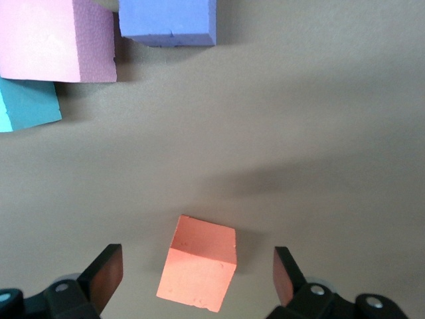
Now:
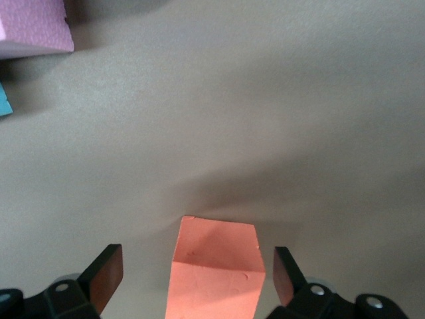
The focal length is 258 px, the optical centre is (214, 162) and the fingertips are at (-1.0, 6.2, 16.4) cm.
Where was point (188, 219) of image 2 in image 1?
[184, 218]
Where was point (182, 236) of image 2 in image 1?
[178, 230]
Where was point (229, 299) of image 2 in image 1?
[207, 281]
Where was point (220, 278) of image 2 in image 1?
[202, 265]
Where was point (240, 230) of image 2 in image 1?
[223, 232]
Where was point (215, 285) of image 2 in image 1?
[198, 269]
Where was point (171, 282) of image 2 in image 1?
[166, 263]
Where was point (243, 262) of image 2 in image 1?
[221, 255]
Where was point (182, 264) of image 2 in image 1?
[176, 250]
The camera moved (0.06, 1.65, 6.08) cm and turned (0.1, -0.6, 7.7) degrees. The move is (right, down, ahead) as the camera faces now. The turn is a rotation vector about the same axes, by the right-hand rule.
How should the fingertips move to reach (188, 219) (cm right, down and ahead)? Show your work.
Match in image 1: (184, 218)
Lens distortion: small
With the camera's turn undone = (184, 218) rotated by (-0.1, 0.6, -7.7) degrees = (195, 222)
Parallax in x = 195 - 188 = 7 px, too small to triangulate
Depth: about 21.3 cm
Right of the camera = (x - centre x) * depth / focal length = (188 - 214) * 21.3 / 258 = -2.1 cm
Down from the camera = (y - centre y) * depth / focal length = (219 - 162) * 21.3 / 258 = 4.7 cm
From the fingertips = (right, down, depth) - fingertips = (-2.1, 4.7, 21.3) - (-1.0, 6.2, 16.4) = (-1.1, -1.5, 4.9) cm
Would closing now pinch that exact spot? no
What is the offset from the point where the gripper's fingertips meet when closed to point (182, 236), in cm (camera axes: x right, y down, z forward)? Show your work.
Match in image 1: (178, 230)
Lens distortion: small
With the camera's turn undone = (178, 230) rotated by (-0.1, 0.6, -7.7) degrees = (190, 234)
Parallax in x = 190 - 182 = 8 px, too small to triangulate
Depth: about 19.0 cm
Right of the camera = (x - centre x) * depth / focal length = (182 - 214) * 19.0 / 258 = -2.4 cm
Down from the camera = (y - centre y) * depth / focal length = (236 - 162) * 19.0 / 258 = 5.4 cm
From the fingertips = (right, down, depth) - fingertips = (-2.4, 5.4, 19.0) - (-1.0, 6.2, 16.4) = (-1.4, -0.8, 2.6) cm
Would closing now pinch that exact spot? no
